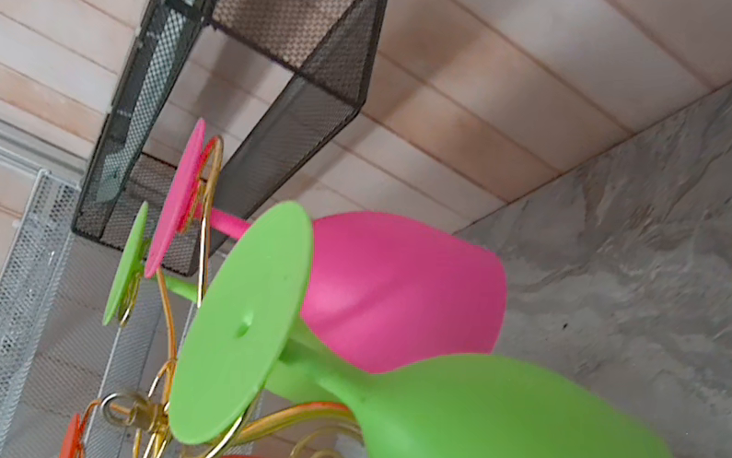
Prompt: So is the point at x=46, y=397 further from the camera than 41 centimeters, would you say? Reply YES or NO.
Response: YES.

